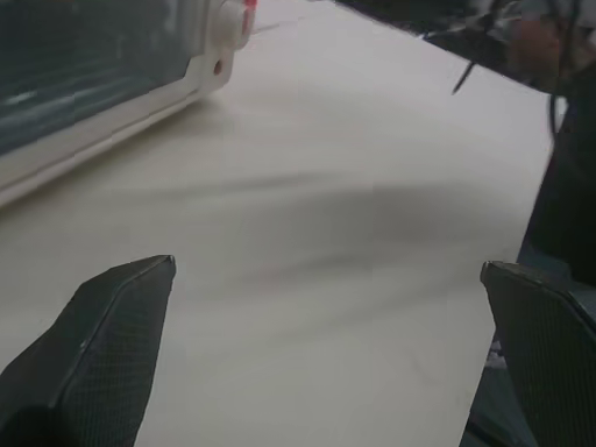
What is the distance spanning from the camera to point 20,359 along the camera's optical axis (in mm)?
62

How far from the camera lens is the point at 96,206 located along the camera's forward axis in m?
0.277

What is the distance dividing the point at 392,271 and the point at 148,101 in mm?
207

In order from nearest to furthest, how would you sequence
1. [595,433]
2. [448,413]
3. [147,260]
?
1. [595,433]
2. [147,260]
3. [448,413]

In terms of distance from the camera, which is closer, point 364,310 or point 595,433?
point 595,433

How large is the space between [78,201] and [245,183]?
0.365 ft

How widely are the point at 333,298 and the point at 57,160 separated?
180mm

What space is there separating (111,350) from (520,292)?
72mm

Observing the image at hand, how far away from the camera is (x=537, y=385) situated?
0.251 ft

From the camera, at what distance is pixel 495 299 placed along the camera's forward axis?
3.77 inches

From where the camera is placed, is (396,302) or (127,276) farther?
(396,302)

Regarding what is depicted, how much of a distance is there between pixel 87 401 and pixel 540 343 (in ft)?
0.236

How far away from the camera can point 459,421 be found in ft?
0.761

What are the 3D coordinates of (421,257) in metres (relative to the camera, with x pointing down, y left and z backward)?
(0.024, -0.086, -0.320)

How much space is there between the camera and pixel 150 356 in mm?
84

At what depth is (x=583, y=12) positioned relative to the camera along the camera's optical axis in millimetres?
286

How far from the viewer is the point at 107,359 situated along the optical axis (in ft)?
0.216

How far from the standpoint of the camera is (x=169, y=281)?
3.79 inches

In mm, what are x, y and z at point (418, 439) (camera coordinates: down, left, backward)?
(106, -59, -219)

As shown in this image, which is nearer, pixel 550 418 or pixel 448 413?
pixel 550 418

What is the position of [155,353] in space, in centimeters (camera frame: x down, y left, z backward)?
(2.5, 2.7, -8.7)

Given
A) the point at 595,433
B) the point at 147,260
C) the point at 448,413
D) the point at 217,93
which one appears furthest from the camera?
the point at 217,93
